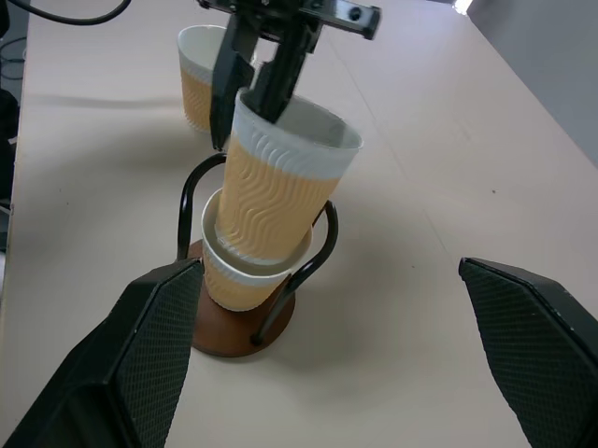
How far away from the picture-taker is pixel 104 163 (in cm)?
34.1

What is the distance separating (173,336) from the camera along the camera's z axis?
8.0 centimetres

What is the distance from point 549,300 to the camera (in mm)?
72

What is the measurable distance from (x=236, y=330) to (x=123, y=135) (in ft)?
0.741

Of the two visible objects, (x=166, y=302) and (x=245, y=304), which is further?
(x=245, y=304)

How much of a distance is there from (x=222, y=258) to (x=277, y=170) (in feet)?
0.250

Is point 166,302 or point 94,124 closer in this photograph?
point 166,302

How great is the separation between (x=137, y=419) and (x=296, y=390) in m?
0.236

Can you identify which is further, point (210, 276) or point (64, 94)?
point (64, 94)

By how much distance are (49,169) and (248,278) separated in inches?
9.10

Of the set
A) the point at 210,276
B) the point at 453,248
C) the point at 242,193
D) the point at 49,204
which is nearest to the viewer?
the point at 242,193

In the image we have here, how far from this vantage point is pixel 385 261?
0.363m

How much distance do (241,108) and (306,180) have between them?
4.5cm

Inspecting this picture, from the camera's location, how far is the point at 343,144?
19.8cm

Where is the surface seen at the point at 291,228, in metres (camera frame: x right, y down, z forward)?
(-0.001, 0.002, 0.203)

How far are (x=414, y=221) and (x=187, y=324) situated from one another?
35.7 centimetres

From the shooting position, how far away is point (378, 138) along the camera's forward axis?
0.474 meters

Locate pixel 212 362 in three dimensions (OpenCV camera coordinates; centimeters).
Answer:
(-6.1, 10.3, 27.2)

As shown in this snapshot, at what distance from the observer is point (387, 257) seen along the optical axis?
1.206ft

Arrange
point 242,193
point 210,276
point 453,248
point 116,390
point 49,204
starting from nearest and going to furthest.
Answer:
point 116,390
point 242,193
point 210,276
point 49,204
point 453,248

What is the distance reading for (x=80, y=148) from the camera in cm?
34.3

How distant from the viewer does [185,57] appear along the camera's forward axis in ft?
1.070

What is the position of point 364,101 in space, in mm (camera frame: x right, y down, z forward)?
(98, -170, 512)
